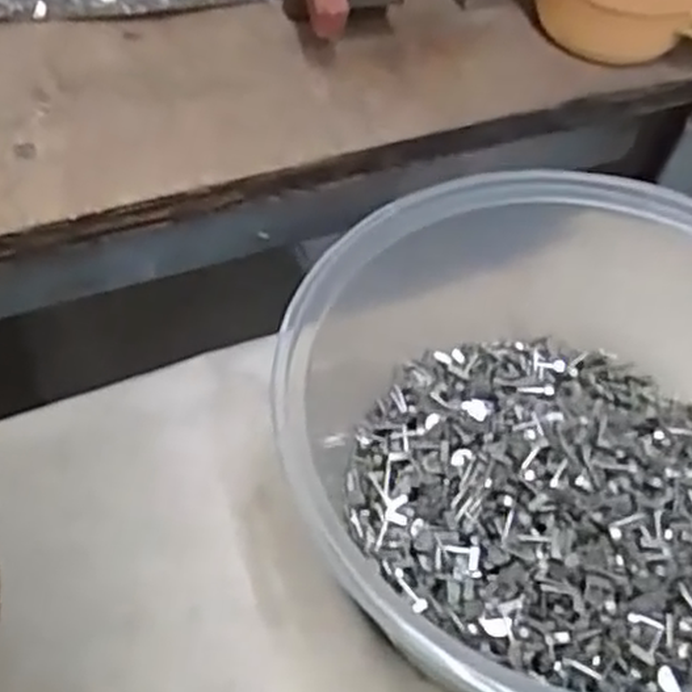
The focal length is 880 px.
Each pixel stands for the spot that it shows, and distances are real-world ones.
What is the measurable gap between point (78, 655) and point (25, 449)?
0.213ft

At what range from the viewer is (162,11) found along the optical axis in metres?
0.33

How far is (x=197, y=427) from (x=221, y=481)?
0.068 ft

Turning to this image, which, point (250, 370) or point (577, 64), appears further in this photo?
point (577, 64)

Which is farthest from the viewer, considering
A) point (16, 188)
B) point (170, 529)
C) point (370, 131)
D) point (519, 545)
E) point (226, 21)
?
point (226, 21)

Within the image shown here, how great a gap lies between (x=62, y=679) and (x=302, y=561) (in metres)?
0.07

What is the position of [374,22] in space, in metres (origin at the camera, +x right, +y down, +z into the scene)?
(0.011, -0.125, 0.339)

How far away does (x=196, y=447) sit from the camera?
26.1 cm

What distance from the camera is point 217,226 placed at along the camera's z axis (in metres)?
0.33

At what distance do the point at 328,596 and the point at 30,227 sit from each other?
0.477ft

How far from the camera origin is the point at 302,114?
30.8 cm

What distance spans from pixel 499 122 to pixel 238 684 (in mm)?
210

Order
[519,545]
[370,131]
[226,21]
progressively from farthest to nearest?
[226,21] > [370,131] > [519,545]

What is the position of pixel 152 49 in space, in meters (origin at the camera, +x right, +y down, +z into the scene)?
(-0.072, -0.111, 0.324)

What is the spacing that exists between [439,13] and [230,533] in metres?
0.22

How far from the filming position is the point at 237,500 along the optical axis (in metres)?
0.25

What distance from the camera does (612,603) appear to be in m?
0.21

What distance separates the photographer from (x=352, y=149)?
11.79 inches

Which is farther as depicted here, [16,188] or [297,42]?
[297,42]

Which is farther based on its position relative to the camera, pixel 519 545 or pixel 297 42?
pixel 297 42

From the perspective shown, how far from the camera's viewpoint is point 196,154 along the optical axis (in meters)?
0.29

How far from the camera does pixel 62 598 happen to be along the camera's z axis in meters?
0.23

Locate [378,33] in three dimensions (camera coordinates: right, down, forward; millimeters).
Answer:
(12, -120, 338)
